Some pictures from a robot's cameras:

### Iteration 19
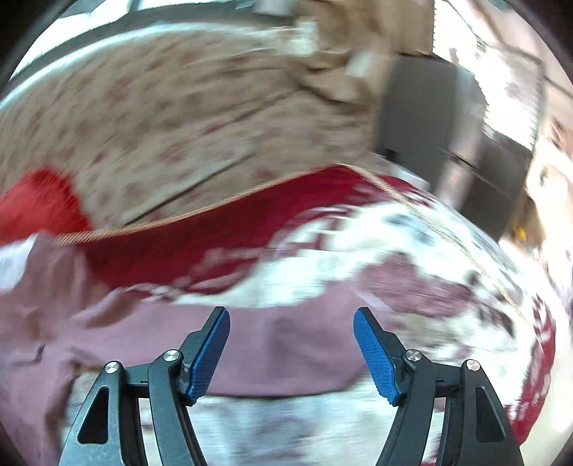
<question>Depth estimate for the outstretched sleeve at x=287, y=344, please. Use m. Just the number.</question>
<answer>0.193</answer>
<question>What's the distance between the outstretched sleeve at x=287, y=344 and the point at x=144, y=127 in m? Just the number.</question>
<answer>0.477</answer>
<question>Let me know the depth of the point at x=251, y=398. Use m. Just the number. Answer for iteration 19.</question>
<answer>0.171</answer>
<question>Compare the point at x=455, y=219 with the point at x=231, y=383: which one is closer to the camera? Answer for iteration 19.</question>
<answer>point at x=231, y=383</answer>

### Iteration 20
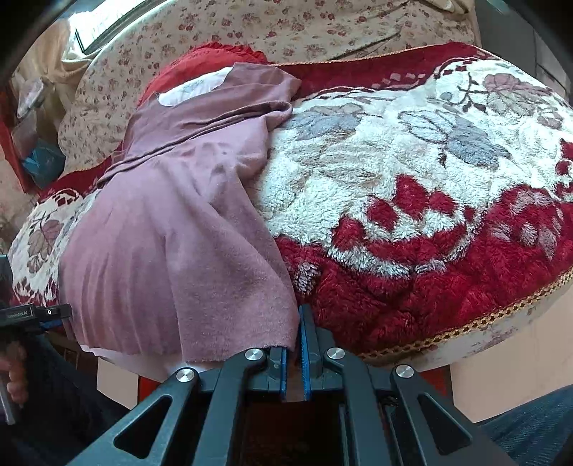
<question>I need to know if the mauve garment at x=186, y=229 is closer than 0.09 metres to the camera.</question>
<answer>No.</answer>
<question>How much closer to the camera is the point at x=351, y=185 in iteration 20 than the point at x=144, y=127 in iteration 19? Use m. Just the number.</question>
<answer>0.182</answer>
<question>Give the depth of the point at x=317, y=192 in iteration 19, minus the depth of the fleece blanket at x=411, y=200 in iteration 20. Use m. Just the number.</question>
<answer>0.188</answer>
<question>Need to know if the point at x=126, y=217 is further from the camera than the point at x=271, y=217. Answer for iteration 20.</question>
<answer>Yes.</answer>
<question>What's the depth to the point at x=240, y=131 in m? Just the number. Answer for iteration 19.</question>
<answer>0.405</answer>
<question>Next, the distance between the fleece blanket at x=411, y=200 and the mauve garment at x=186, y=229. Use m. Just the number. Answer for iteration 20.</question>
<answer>0.164</answer>
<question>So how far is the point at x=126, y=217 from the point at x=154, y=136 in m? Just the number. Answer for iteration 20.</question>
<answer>0.236</answer>
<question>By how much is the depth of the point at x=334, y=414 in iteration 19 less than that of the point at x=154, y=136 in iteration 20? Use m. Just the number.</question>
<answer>0.169</answer>
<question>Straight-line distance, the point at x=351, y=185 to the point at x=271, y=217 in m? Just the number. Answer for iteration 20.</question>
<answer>0.063</answer>
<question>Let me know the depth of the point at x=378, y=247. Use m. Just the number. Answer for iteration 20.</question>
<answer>0.128</answer>
